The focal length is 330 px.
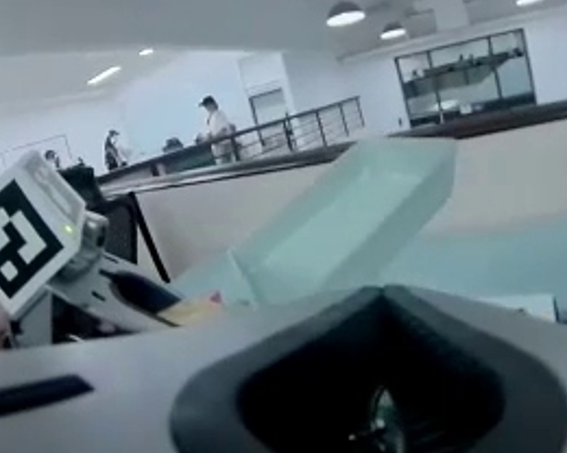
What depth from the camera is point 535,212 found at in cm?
68.2

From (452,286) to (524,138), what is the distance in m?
0.39

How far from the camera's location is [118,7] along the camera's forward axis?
3.00 metres

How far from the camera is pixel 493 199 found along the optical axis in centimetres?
72.1

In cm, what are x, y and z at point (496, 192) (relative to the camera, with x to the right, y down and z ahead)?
(51.8, -5.9, 71.0)

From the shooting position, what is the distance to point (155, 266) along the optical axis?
1.56 m

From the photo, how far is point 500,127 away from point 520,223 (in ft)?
0.86

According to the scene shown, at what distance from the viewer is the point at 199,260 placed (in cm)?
139.1

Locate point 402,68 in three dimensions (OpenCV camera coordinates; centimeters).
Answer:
(255.3, -346.3, 641.7)

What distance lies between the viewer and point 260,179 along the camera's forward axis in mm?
1053

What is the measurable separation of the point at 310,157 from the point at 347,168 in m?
0.58

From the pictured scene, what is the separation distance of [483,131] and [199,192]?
95.0cm

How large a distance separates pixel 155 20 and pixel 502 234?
161.92 inches

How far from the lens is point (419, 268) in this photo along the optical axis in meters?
0.73

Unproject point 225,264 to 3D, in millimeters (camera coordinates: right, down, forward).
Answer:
(-185, 123, 1136)

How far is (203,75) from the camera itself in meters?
6.27

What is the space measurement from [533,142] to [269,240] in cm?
65.5

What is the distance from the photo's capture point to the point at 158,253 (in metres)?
1.54
